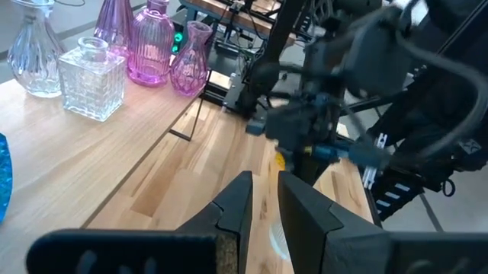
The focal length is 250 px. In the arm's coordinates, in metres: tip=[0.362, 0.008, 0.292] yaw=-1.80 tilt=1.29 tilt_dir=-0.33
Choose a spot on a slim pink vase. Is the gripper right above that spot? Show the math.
Slim pink vase: pixel (116, 16)
Going straight down, the gripper lands: below the image
Error right in the image ≈ -0.192 m
Error up in the image ≈ 0.321 m
Image right, in the arm's axes = (cos(yaw), sin(yaw)) = (cos(-1.80), sin(-1.80)) = (-0.227, -0.974)
Image up, in the arm's axes = (-sin(yaw), cos(yaw)) = (0.974, -0.227)
Move = error right * image right + error up * image up = -0.192 * (-0.227, -0.974) + 0.321 * (0.974, -0.227) = (0.356, 0.114) m
New position = tip + move = (0.362, 0.008) + (0.356, 0.114) = (0.718, 0.122) m
Distance to move = sqrt(0.356^2 + 0.114^2) = 0.374 m
Lined up (within 0.02 m)? 0.374 >= 0.02, so no
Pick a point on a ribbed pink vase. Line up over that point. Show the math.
Ribbed pink vase: pixel (153, 30)
Going straight down, the gripper lands: below the image
Error right in the image ≈ -0.130 m
Error up in the image ≈ 0.292 m
Image right, in the arm's axes = (cos(yaw), sin(yaw)) = (cos(-1.80), sin(-1.80)) = (-0.227, -0.974)
Image up, in the arm's axes = (-sin(yaw), cos(yaw)) = (0.974, -0.227)
Move = error right * image right + error up * image up = -0.130 * (-0.227, -0.974) + 0.292 * (0.974, -0.227) = (0.314, 0.060) m
New position = tip + move = (0.362, 0.008) + (0.314, 0.060) = (0.676, 0.068) m
Distance to move = sqrt(0.314^2 + 0.060^2) = 0.320 m
Lined up already (within 0.02 m)? 0.320 >= 0.02, so no
